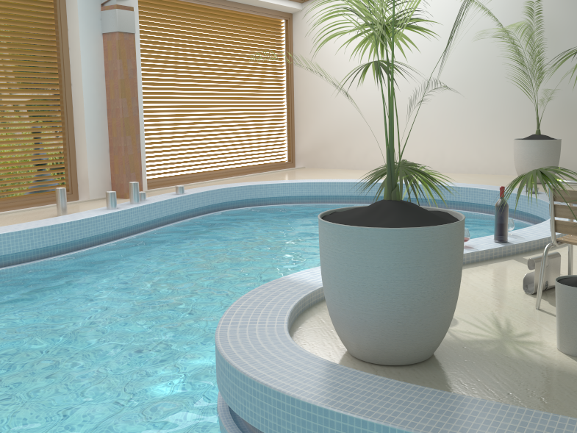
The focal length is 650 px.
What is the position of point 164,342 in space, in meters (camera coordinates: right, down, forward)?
(-0.76, 0.77, 4.00)

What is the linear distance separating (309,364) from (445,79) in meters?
9.32

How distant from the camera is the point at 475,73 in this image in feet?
35.6

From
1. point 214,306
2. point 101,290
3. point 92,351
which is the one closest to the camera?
point 92,351

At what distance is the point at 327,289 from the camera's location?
9.62 feet

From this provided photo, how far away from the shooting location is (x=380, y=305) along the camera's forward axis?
2741mm

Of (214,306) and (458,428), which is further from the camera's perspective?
(214,306)

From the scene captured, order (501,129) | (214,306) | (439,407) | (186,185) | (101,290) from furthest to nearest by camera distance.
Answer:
(501,129), (186,185), (101,290), (214,306), (439,407)

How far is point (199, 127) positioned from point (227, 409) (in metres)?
8.40

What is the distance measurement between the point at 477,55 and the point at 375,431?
966 cm

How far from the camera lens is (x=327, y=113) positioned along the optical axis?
1253cm

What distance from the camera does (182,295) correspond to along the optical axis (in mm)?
4996

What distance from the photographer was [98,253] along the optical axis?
659 cm

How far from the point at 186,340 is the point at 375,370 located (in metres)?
1.54

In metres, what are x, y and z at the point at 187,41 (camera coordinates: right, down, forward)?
(-1.66, -2.86, 10.59)

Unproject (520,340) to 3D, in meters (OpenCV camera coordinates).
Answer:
(1.13, 0.60, 3.19)

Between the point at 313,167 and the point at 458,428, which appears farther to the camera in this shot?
the point at 313,167

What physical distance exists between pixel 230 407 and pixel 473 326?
4.49 ft

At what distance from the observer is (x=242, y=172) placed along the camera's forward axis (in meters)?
11.7

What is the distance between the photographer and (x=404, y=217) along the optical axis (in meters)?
2.82

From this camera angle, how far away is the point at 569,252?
3970 millimetres

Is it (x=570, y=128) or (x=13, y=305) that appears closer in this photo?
(x=13, y=305)

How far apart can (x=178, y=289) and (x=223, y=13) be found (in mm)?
7408
